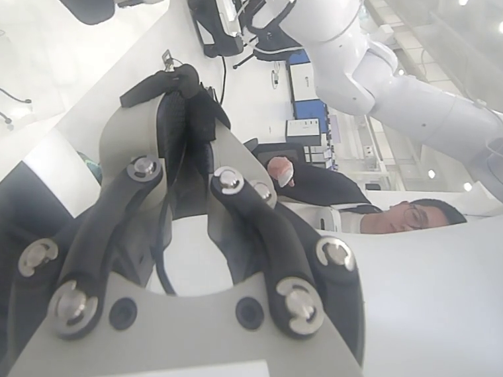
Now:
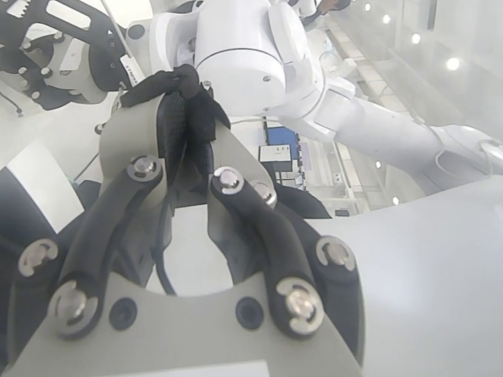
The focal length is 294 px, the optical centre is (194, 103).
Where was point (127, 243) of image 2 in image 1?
on the gripper
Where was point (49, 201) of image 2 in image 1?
[71, 190]
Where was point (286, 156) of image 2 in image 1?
[314, 130]
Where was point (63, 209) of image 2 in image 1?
[85, 198]
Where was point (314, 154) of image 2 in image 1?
[343, 127]
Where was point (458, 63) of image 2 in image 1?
out of view
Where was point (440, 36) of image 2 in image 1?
out of view
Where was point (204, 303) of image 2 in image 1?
on the gripper
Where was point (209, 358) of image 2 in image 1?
on the gripper
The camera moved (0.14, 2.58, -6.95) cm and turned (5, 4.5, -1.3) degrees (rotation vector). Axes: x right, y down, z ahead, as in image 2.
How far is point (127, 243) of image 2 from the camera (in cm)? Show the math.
Same point in image 1: it moves with the camera, so can't triangulate
Depth by eye ≈ 7.9 cm
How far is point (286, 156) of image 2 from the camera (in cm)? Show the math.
Same point in image 1: (314, 130)
Lens distortion: small
With the camera's turn undone = (314, 130) rotated by (-5, -4.5, 1.3) degrees = (288, 157)
Shift in x = 288 - 286 = 2 px, too small to triangulate
Depth by eye ≈ 634.7 cm
